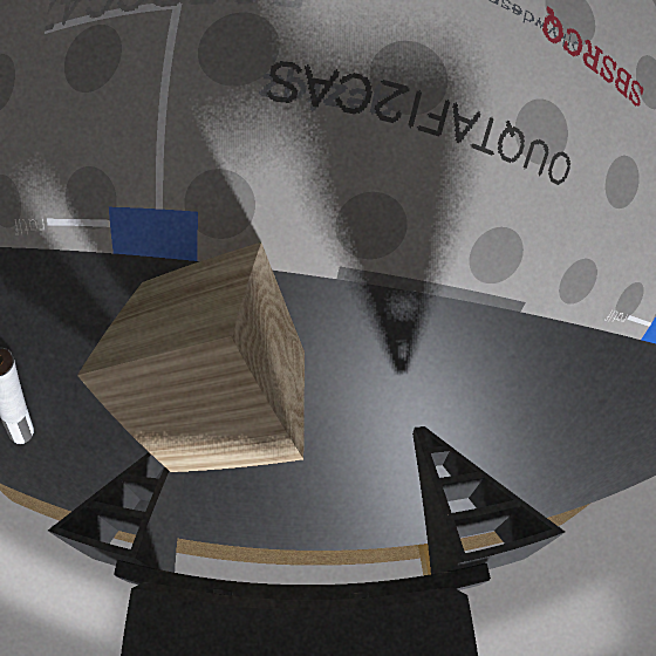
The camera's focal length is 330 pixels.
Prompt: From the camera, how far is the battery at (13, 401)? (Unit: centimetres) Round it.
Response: Approximately 11 centimetres.

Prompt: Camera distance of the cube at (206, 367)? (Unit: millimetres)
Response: 60 millimetres from the camera.

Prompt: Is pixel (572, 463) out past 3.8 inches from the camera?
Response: Yes

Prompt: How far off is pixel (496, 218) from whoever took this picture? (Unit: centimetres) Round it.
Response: Close to 9 centimetres.

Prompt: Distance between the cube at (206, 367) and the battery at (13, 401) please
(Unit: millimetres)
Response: Roughly 146 millimetres in a straight line.

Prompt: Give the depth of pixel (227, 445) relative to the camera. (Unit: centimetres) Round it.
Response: I'd say 8 centimetres.

